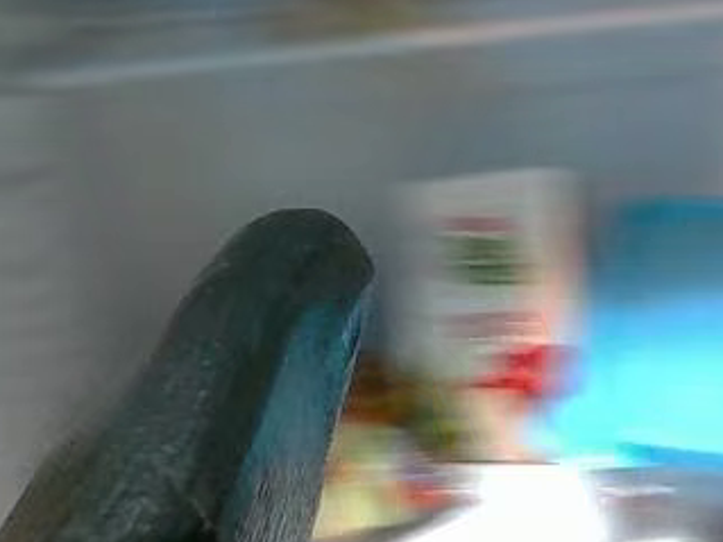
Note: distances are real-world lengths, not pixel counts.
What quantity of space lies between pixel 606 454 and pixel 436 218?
0.14 metres

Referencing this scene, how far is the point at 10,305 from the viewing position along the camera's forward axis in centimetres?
30.6

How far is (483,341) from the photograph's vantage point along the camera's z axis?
373mm

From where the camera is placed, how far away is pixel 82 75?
1.045 ft

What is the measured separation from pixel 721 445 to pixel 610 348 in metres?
0.06

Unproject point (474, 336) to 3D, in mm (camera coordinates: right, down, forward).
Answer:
(46, 26, 374)

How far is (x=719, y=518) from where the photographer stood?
0.28 metres

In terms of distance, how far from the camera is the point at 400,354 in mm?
385

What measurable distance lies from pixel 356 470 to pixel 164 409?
0.931ft

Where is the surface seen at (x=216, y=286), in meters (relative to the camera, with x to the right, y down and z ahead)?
(-0.012, 0.001, 0.081)

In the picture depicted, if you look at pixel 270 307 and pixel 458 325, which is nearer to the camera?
pixel 270 307

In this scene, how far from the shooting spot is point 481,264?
1.231ft

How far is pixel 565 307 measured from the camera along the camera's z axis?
0.36 metres

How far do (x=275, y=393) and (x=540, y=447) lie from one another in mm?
316

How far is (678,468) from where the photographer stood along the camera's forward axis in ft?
0.88

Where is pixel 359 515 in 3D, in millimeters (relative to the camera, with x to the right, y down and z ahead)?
(0, 87, 341)

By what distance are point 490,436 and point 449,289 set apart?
61mm

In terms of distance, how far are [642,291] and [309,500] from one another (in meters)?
0.28

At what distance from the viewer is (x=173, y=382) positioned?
0.07m

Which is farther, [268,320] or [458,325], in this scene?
[458,325]
